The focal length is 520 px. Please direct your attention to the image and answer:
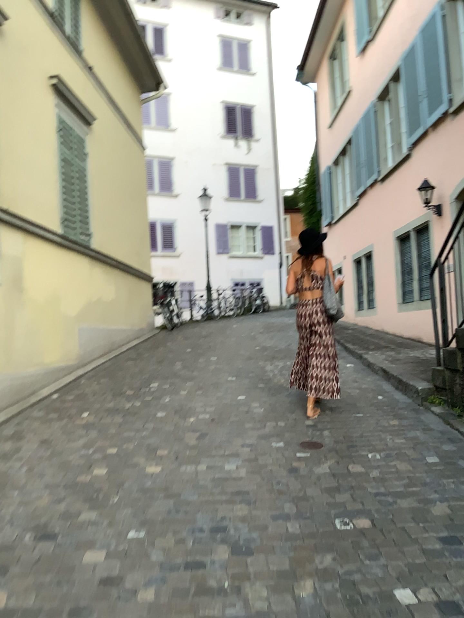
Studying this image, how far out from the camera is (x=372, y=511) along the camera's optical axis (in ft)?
9.20

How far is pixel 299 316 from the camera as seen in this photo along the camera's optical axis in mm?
4773

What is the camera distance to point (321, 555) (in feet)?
7.91

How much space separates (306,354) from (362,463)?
4.69 feet

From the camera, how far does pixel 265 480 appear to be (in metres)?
3.23

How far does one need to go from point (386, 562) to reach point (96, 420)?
9.32 feet

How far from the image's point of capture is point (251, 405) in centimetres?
487

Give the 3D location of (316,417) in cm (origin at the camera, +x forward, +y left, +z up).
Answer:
(443, -73, -99)

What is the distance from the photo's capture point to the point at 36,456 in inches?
146

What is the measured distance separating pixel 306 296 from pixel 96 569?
9.86ft

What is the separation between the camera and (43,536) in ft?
8.56

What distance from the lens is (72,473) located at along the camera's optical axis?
11.1ft

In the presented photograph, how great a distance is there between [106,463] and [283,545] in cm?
151

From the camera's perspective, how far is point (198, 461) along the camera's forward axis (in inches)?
140

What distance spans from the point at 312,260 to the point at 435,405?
66.7 inches

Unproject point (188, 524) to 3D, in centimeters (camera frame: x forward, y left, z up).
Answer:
(271, 22, -116)

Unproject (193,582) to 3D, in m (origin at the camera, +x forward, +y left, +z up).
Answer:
(2.23, 0.16, -1.21)
